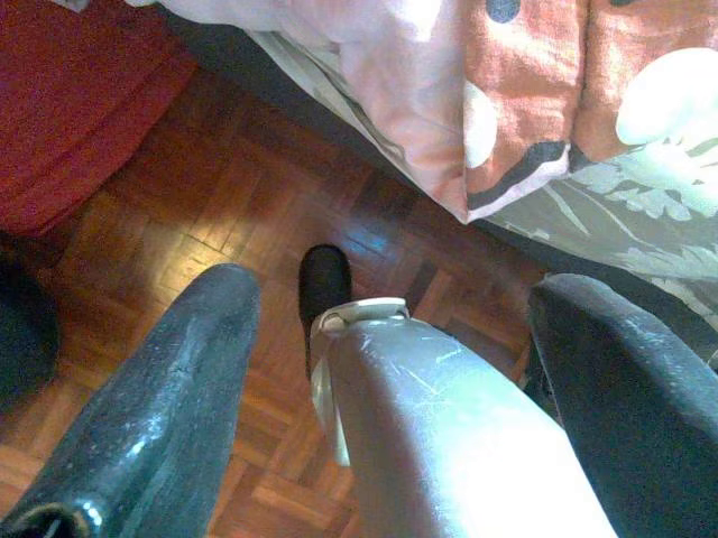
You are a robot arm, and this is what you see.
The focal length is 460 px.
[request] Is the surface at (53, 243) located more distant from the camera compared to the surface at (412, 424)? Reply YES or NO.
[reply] YES
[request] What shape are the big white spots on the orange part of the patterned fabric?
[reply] The white spots are rounded, like ovals.
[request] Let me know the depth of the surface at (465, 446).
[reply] 12.6 cm
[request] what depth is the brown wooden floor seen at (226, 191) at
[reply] 60.9 cm
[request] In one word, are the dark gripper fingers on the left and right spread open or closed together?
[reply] Open
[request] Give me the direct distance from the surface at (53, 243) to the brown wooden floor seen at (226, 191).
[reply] 23.6 cm
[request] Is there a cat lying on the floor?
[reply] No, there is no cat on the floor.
